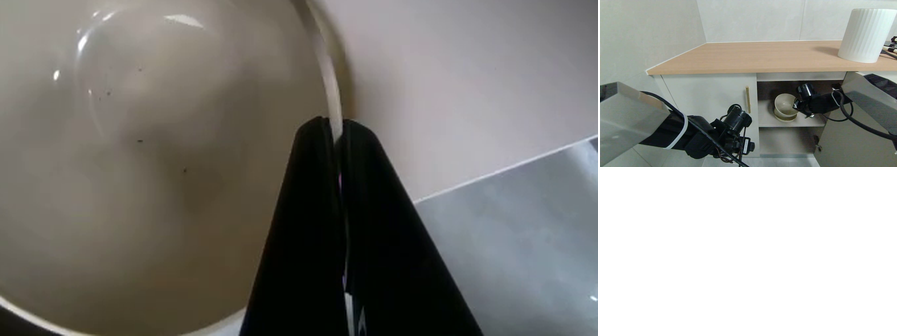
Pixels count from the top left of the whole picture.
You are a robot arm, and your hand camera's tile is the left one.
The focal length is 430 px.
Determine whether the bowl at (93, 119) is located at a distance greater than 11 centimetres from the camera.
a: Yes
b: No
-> a
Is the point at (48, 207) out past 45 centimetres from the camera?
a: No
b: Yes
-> a
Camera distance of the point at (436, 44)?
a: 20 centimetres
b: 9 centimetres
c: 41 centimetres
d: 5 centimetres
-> a
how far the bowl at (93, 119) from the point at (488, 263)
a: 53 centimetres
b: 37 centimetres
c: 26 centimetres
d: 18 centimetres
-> a
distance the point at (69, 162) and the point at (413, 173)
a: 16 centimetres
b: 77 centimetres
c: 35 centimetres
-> a
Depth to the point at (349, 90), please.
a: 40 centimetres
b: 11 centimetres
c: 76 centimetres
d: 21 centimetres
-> d
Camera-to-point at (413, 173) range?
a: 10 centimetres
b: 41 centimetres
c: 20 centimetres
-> c
